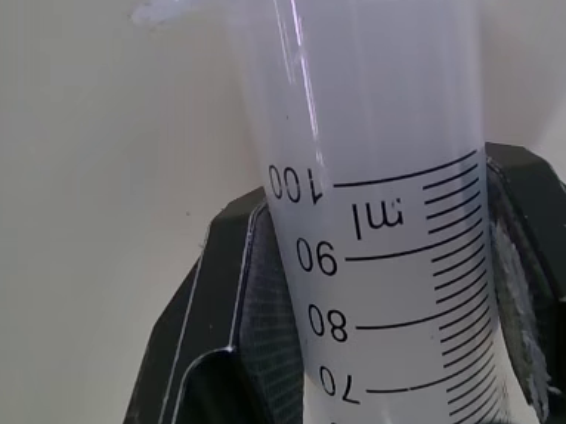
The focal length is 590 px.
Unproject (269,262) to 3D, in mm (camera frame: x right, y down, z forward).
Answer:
(-2, 7, 81)

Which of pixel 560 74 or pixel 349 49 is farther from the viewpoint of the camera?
pixel 560 74

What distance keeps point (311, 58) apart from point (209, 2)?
0.016 m

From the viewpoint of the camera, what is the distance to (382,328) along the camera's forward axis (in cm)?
8.0

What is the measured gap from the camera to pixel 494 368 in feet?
0.289

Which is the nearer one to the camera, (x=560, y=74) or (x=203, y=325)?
(x=203, y=325)

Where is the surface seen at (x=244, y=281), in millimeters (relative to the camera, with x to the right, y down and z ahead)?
(-4, 8, 72)

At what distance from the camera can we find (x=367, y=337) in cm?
8.1

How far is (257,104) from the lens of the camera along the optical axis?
3.03 inches

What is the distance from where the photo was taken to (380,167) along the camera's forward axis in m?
0.073

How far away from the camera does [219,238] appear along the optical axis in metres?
0.079

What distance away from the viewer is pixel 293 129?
7.4 cm

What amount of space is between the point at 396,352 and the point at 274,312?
0.058 feet

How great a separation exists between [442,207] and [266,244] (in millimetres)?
24

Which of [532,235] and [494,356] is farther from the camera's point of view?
[494,356]

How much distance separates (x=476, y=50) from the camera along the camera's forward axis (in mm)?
76

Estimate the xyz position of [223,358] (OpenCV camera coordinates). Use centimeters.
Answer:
(-0.6, 1.5, 6.5)

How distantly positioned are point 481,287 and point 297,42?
42 millimetres

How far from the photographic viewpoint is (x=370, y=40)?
6.9cm
